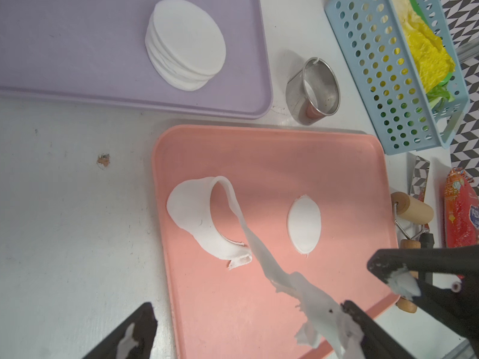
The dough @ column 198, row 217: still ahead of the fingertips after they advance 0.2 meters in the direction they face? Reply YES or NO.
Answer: NO.
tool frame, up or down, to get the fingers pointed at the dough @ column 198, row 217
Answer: Down.
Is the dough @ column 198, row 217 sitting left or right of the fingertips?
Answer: Left.
